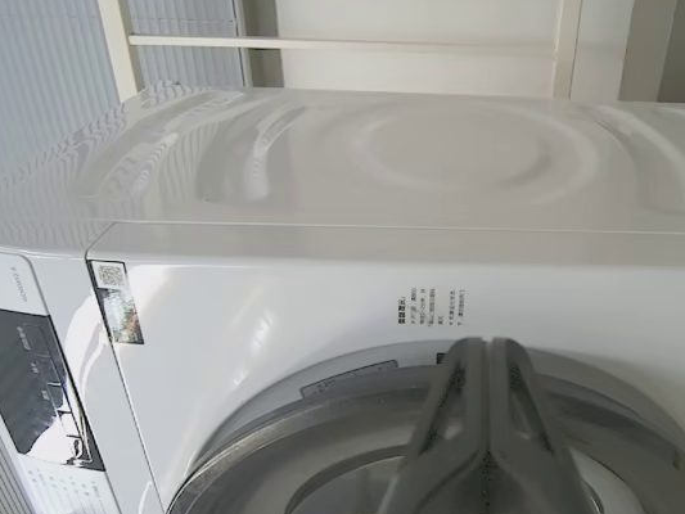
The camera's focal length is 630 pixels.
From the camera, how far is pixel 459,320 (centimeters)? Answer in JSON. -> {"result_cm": 41.4}
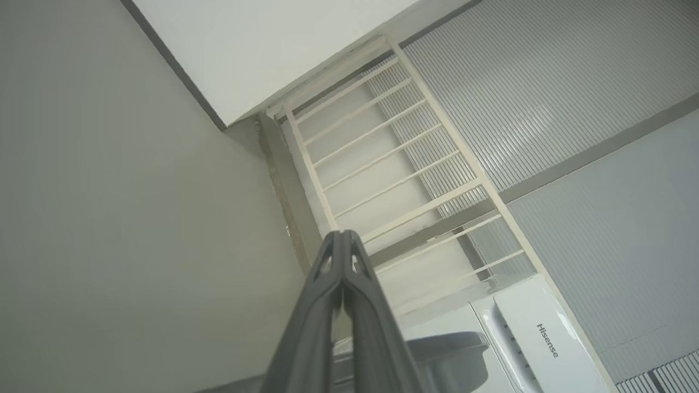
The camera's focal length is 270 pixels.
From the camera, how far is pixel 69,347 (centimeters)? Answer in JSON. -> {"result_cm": 45.1}
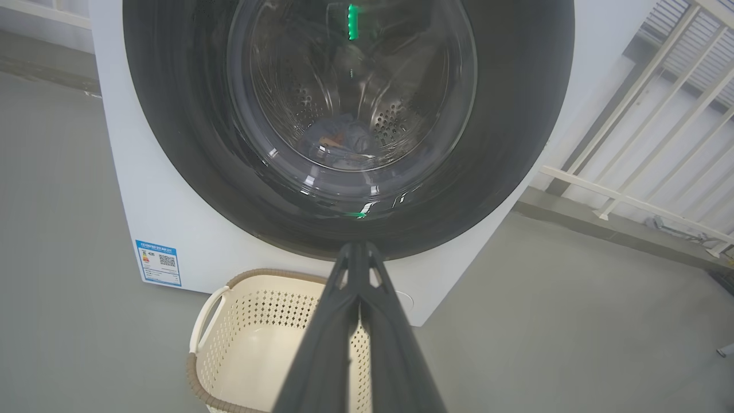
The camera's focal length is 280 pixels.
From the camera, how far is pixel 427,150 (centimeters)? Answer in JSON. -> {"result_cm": 37.2}
